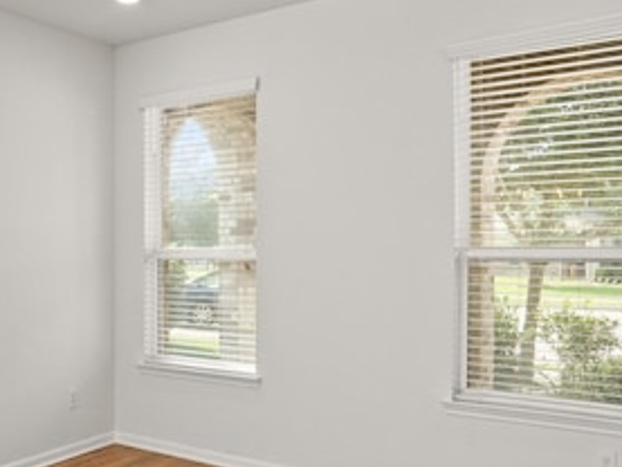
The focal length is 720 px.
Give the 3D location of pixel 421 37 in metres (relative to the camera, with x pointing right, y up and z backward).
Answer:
(0.52, 0.98, -3.89)

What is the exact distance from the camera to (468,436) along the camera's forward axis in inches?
147

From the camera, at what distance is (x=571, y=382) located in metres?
3.60

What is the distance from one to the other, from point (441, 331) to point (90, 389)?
226 centimetres

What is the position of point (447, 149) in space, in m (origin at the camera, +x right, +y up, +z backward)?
(0.64, 0.41, -3.81)

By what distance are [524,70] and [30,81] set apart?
2.67 metres

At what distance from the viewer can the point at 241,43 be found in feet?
14.4

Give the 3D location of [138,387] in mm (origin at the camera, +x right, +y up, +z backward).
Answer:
(-1153, -1030, -4683)

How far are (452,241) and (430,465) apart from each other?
1.13m

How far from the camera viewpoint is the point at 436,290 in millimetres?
3814

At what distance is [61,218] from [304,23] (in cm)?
185

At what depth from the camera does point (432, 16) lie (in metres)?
3.87

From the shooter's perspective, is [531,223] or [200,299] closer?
[531,223]

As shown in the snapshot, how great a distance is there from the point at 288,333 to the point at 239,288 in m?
0.46

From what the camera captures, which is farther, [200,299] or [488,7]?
[200,299]

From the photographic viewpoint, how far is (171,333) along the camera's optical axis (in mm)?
4669

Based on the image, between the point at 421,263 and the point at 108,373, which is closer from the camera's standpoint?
the point at 421,263

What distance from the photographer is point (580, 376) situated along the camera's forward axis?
141 inches

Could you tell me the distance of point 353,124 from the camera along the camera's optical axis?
404cm

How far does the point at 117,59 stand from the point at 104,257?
1347 millimetres

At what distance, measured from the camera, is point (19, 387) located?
3989mm
